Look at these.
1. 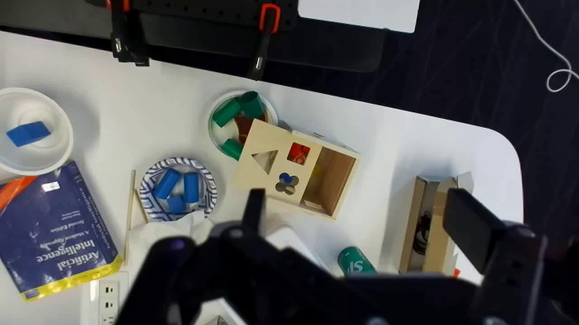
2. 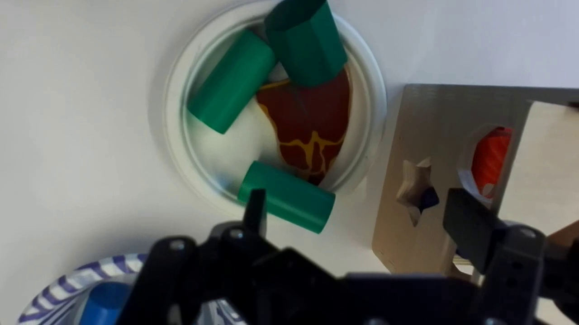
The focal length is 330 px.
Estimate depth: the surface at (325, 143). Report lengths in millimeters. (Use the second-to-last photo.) 633
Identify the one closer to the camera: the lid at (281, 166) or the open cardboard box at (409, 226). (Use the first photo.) lid
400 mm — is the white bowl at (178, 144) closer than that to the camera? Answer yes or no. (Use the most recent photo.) Yes
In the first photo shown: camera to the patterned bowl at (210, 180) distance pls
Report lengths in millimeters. 684
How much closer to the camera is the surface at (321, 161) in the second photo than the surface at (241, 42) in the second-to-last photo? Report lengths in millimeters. 367
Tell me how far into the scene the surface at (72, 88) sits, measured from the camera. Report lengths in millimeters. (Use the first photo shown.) 617
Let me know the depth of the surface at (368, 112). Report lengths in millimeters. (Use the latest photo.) 233
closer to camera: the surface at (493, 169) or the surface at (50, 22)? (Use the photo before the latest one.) surface at (50, 22)
